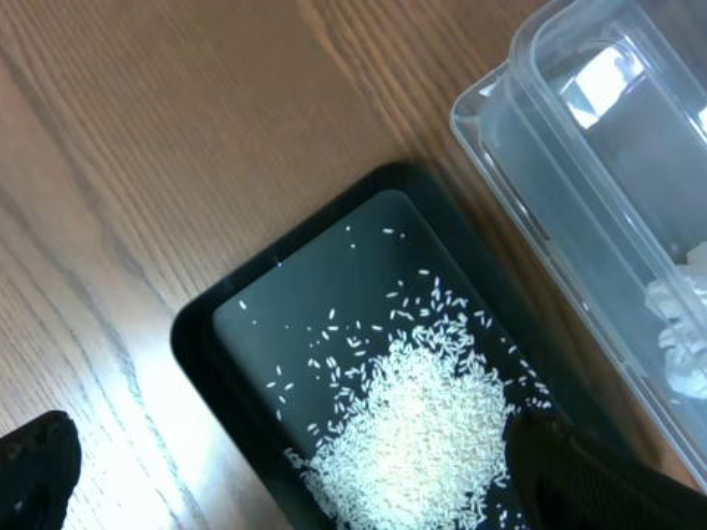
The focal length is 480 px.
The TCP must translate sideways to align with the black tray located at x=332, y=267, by 3.0 centimetres right.
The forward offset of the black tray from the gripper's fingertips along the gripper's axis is 21.8 centimetres.
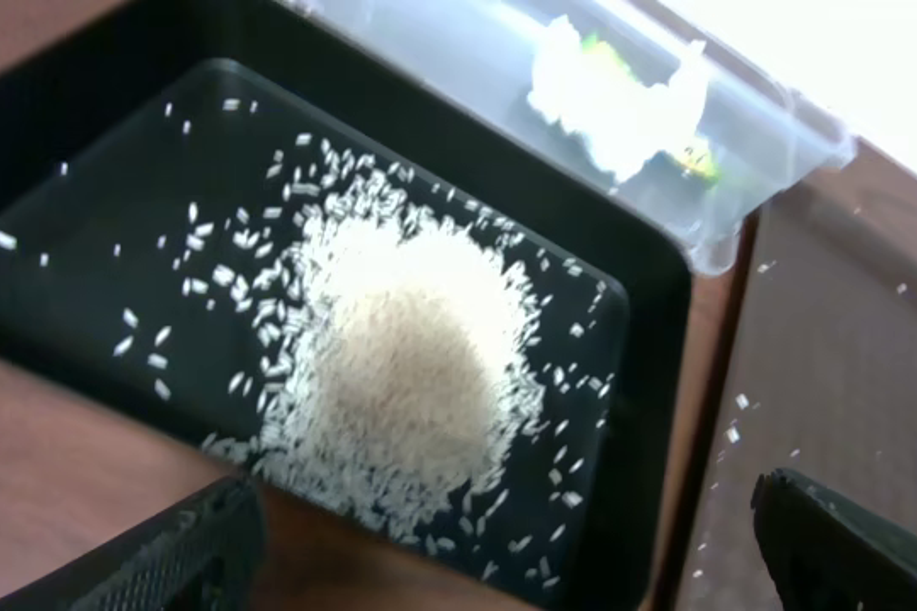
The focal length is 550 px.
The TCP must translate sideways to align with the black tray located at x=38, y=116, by 16.8 centimetres left.
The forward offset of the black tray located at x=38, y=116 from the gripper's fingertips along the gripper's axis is 13.6 centimetres.
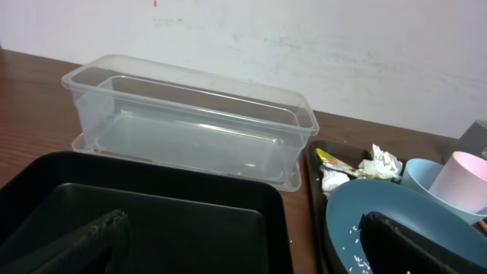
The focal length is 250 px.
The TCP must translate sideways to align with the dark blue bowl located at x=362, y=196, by 16.1 centimetres right.
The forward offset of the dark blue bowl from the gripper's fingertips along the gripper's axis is 19.7 centimetres.
